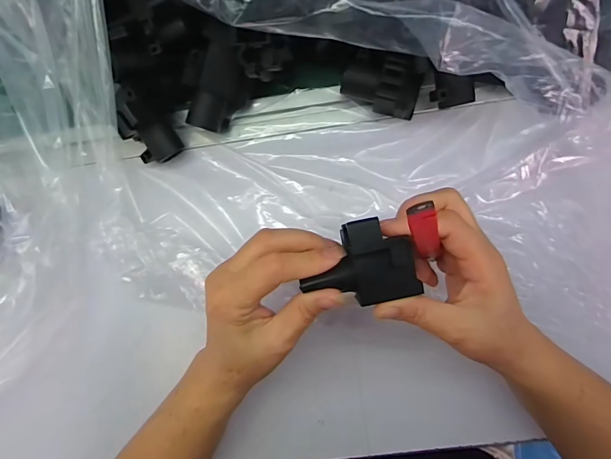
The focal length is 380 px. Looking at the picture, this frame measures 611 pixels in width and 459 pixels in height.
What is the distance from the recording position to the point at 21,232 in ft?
1.054

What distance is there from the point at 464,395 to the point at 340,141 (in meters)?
0.248

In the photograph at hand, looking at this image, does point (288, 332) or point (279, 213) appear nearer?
point (288, 332)

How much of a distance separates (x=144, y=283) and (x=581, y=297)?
37.8cm

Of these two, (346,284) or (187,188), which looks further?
(187,188)

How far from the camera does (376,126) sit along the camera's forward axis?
0.359m

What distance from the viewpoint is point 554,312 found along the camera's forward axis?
32.7 cm

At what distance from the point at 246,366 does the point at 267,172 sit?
181 mm

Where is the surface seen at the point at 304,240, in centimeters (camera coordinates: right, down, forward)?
(0.0, 0.7, 23.1)

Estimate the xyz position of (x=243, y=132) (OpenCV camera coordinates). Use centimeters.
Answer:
(-6.0, -9.4, 36.8)

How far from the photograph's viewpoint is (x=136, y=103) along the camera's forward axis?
0.329m

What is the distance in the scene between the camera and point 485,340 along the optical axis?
23.2 cm

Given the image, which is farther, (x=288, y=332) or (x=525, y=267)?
(x=525, y=267)

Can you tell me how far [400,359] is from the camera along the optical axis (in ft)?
1.118

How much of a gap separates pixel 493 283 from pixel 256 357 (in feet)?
0.488

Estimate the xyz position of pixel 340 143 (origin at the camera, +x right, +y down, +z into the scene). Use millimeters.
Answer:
(33, -81, 354)

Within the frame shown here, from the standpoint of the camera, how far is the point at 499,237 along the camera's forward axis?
0.342 m

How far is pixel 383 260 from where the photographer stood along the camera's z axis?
0.702 ft

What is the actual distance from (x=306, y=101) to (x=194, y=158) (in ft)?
0.401

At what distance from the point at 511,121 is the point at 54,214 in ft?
1.372

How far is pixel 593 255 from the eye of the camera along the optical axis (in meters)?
0.321
